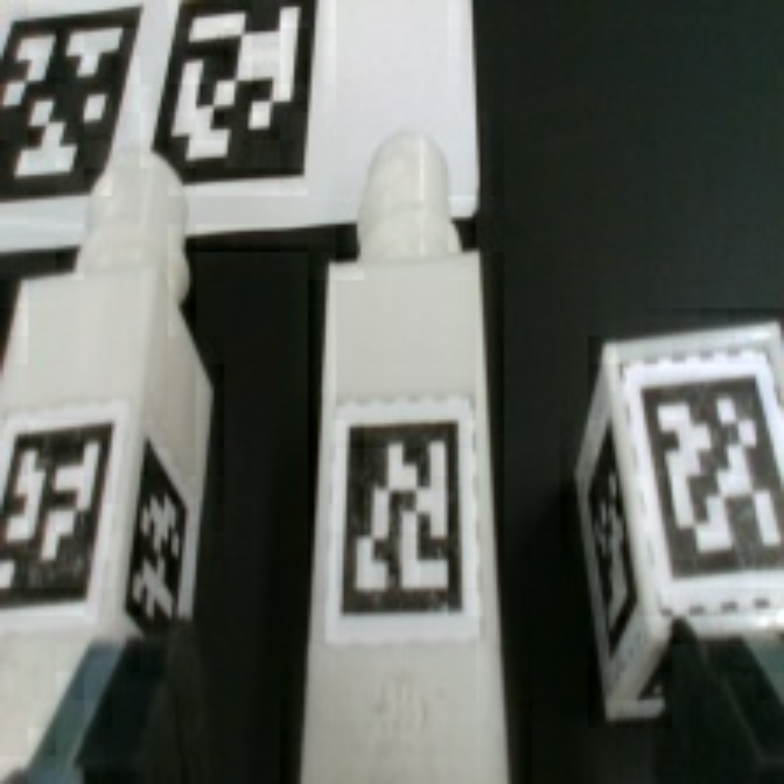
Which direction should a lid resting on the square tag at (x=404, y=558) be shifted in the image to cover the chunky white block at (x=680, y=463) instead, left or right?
Right.
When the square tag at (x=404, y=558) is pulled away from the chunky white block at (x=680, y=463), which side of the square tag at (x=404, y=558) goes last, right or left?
Right.
